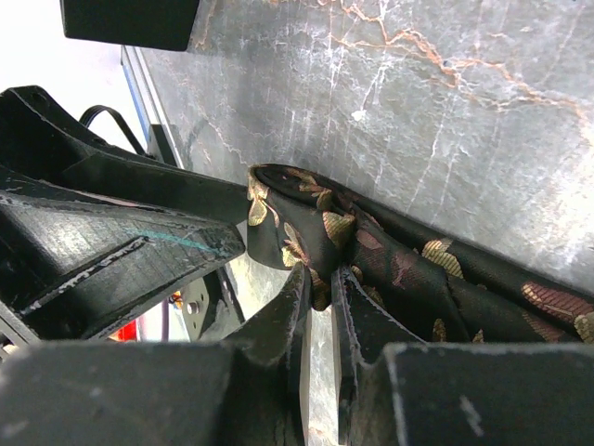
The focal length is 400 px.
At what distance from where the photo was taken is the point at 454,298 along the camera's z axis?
0.330ft

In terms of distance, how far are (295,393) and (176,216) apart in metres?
0.106

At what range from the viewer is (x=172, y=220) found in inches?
5.98

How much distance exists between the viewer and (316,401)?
0.184 m

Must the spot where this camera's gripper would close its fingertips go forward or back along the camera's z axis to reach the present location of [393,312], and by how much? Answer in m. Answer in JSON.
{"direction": "back", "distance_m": 0.032}

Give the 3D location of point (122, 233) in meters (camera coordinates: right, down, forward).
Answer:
(-0.064, 0.004, 0.152)

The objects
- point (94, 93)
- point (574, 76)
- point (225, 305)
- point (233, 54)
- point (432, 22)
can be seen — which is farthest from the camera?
point (94, 93)

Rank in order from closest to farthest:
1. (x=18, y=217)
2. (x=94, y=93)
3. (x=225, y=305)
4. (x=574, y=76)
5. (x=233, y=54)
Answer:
(x=574, y=76)
(x=18, y=217)
(x=233, y=54)
(x=225, y=305)
(x=94, y=93)

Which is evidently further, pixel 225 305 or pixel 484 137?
pixel 225 305

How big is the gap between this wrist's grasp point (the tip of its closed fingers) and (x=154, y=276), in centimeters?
6.6

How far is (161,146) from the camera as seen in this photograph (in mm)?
370

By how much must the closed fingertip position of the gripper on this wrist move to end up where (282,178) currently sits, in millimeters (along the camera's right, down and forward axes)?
(-15, -34, 4)

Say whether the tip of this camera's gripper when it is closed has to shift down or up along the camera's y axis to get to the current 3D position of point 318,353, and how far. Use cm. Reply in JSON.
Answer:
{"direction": "down", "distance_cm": 4.1}

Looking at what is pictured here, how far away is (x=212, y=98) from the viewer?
0.870 ft

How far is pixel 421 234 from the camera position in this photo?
0.377 feet

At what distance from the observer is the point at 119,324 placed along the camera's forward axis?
159 mm

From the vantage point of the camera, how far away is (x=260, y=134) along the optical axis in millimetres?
208

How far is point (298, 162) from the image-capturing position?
0.177m

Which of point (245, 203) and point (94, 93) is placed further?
point (94, 93)

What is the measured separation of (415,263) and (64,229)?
125 millimetres

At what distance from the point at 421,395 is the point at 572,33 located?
84 millimetres

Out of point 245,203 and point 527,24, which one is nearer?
point 527,24

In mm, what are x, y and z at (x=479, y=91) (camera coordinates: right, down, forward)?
(46, -33, 97)

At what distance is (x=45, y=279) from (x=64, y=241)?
20 mm

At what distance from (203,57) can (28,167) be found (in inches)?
5.25

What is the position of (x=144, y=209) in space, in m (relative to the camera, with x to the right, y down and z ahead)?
(-0.056, -0.005, 0.153)
